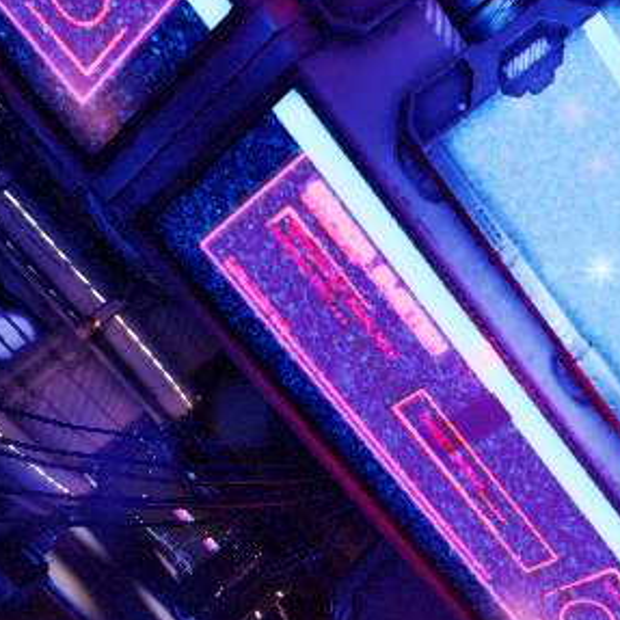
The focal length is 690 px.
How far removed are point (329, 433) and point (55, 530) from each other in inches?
1295

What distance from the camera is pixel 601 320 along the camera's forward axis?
3695 millimetres

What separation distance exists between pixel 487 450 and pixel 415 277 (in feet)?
3.98

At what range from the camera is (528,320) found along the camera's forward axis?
12.8 feet

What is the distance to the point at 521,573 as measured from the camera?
448 centimetres

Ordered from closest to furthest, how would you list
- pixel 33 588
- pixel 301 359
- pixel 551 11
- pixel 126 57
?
pixel 551 11, pixel 126 57, pixel 301 359, pixel 33 588

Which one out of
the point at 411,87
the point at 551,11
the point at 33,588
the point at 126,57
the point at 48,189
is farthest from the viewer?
the point at 33,588

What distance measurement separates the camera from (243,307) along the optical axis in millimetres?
4477

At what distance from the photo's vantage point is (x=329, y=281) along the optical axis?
4.19m

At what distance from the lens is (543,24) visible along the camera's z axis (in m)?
3.59

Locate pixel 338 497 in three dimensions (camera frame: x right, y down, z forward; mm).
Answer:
(266, 1603, 5781)

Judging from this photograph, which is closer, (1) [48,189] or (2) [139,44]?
(2) [139,44]

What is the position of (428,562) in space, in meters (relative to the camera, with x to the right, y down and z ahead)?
(0.84, 1.77, 4.64)

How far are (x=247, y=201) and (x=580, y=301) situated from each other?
2.00 m

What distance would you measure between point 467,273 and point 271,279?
48.0 inches

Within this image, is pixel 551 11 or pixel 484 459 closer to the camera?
pixel 551 11

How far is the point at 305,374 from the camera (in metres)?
4.50

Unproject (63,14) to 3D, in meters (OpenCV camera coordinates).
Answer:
(-1.33, -1.63, 4.18)

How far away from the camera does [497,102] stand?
11.9ft

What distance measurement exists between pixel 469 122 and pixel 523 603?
325cm

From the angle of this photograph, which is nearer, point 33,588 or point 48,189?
point 48,189

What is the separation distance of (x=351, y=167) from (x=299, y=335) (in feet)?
3.69

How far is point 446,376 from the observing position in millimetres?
4142
